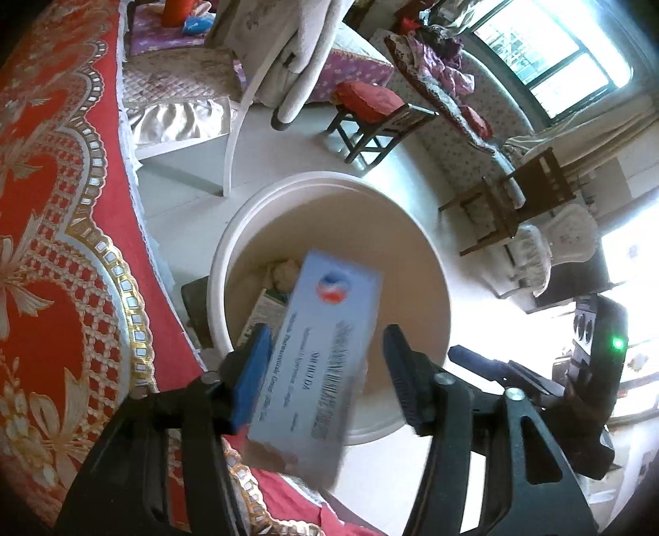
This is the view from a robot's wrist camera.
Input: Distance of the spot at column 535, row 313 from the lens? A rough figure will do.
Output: 203cm
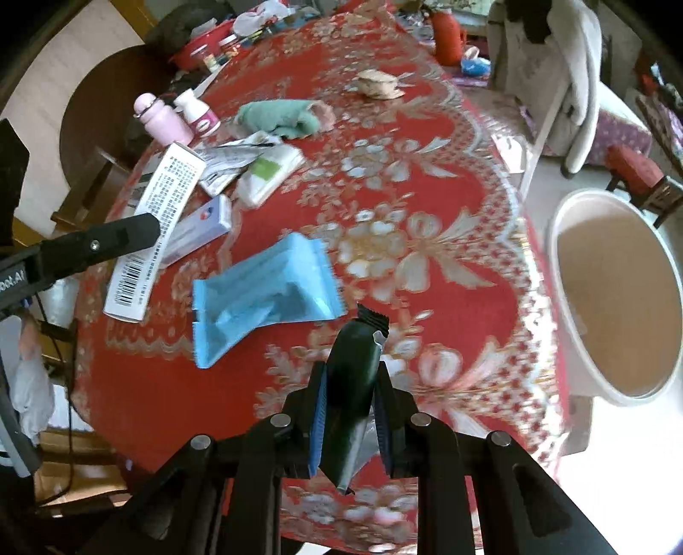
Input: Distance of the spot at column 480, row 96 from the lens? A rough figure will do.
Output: 61cm
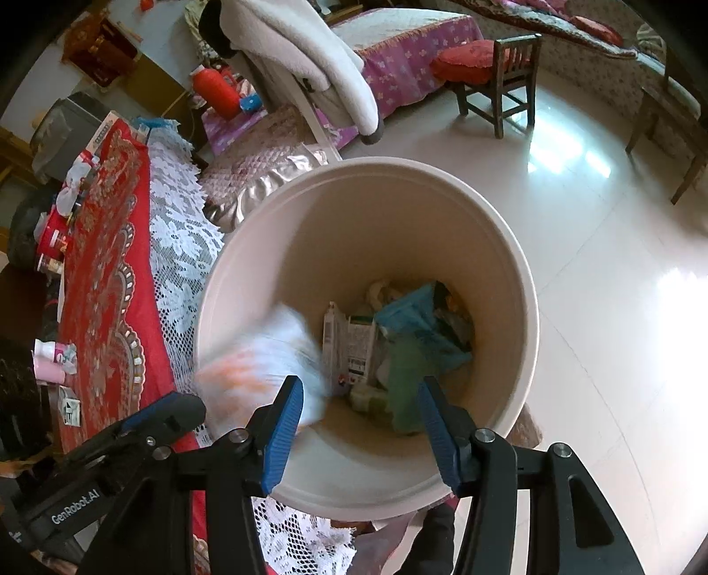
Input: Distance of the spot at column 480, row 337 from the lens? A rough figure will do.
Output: 30cm
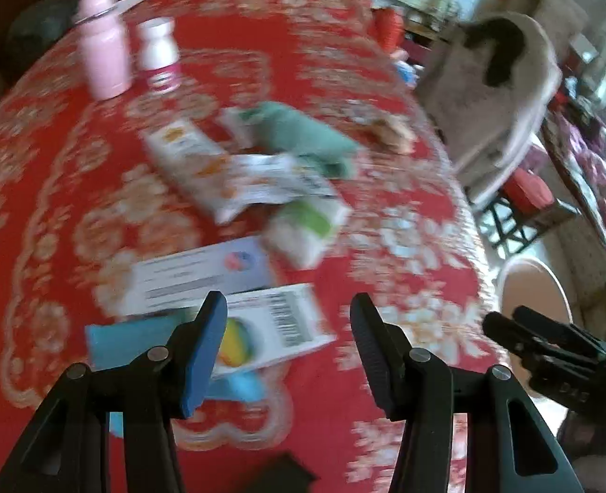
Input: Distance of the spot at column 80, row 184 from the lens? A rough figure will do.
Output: 25cm
